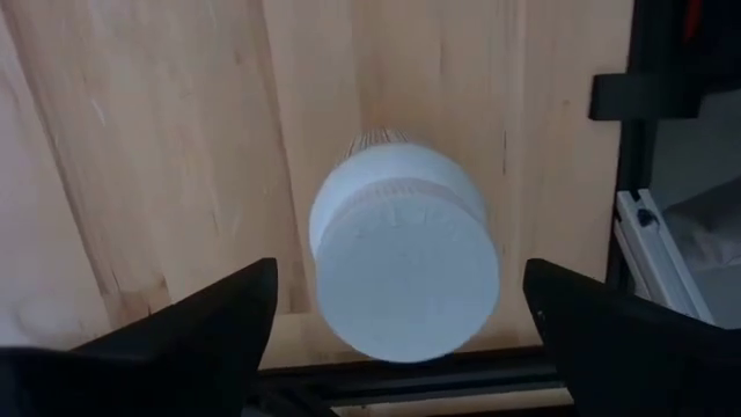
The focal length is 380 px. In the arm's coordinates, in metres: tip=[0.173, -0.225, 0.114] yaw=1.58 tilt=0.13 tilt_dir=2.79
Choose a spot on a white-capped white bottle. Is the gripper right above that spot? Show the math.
White-capped white bottle: at (404, 266)
Going straight down, the gripper lands at: (407, 277)
Error right in the image ≈ -0.002 m
Error up in the image ≈ 0.007 m
Image right, in the arm's axes = (cos(yaw), sin(yaw)) = (cos(1.58), sin(1.58)) = (-0.009, 1.000)
Image up, in the arm's axes = (-sin(yaw), cos(yaw)) = (-1.000, -0.009)
Move = error right × image right + error up × image up = -0.002 × (-0.009, 1.000) + 0.007 × (-1.000, -0.009) = (-0.007, -0.002) m
New position = tip + move = (0.173, -0.225) + (-0.007, -0.002) = (0.166, -0.227) m
Length of the move = √((-0.007)² + (-0.002)²) = 0.007 m
Lined up (within 0.02 m)? 0.007 < 0.02, so yes
